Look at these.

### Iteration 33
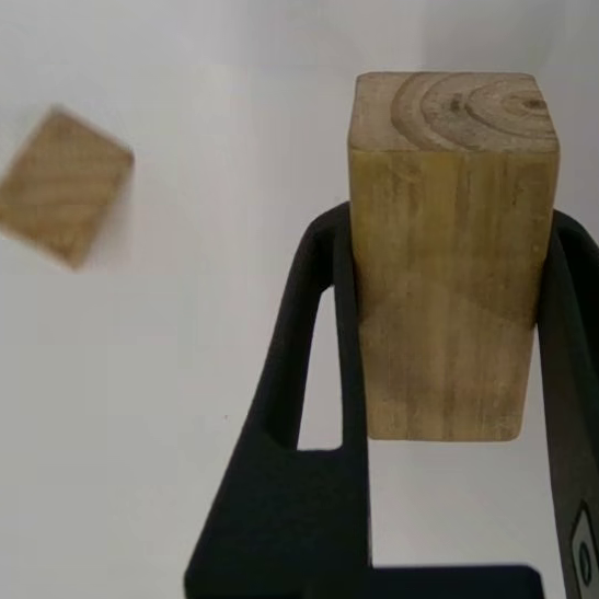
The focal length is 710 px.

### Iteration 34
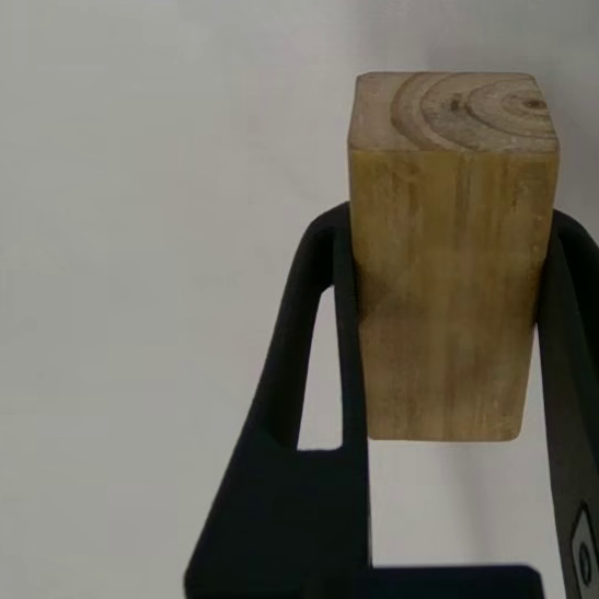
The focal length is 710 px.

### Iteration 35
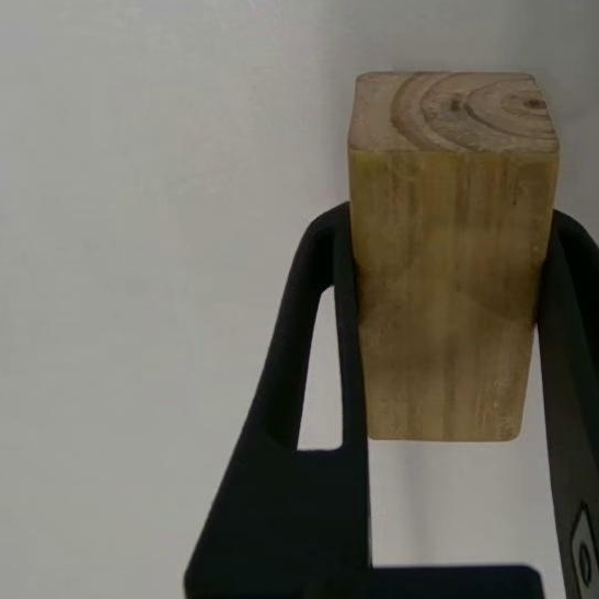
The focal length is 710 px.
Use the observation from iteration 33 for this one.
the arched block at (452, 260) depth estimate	109 mm
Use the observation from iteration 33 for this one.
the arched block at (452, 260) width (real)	29 mm
